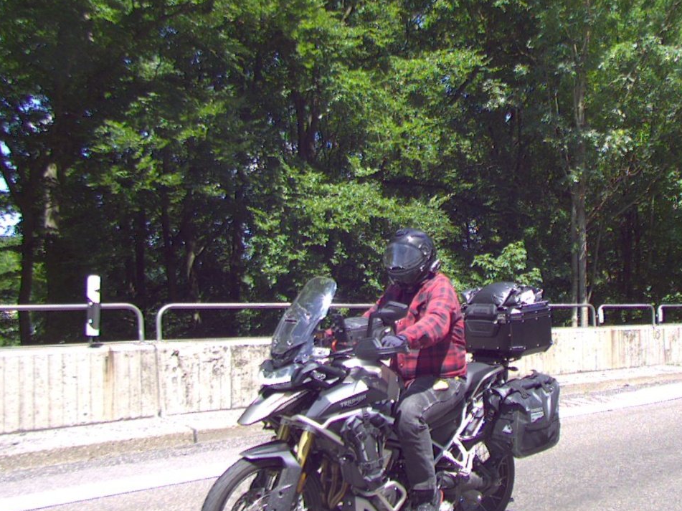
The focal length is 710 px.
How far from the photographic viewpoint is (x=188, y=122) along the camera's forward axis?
12.1m

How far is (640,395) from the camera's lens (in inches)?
390

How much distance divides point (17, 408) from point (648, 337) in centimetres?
1069

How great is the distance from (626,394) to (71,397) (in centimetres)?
741

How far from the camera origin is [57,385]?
6.61 metres

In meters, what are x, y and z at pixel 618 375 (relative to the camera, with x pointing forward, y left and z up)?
(10.85, -4.32, -1.80)

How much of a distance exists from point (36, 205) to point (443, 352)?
628 inches

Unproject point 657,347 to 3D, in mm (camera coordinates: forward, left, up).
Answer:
(12994, -5907, -1656)

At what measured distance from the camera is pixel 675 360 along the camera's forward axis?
42.9 feet

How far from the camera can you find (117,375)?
274 inches

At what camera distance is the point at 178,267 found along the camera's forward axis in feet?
78.5

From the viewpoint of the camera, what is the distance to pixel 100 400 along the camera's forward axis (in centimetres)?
683

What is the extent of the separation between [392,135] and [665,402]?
959cm

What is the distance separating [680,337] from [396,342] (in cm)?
1177

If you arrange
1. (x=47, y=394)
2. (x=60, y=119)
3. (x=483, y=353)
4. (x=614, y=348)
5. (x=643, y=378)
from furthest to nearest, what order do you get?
(x=60, y=119) → (x=614, y=348) → (x=643, y=378) → (x=47, y=394) → (x=483, y=353)

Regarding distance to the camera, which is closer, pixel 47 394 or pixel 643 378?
pixel 47 394

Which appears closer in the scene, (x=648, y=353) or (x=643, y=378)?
(x=643, y=378)

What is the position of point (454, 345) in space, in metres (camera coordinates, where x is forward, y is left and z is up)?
(4.07, -0.66, -0.50)

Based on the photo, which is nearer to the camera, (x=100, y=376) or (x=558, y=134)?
(x=100, y=376)

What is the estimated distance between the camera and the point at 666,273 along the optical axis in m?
24.0

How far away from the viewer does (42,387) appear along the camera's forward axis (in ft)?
21.4

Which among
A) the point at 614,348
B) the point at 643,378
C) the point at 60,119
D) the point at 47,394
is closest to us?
the point at 47,394

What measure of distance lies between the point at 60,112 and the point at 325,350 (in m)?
11.2
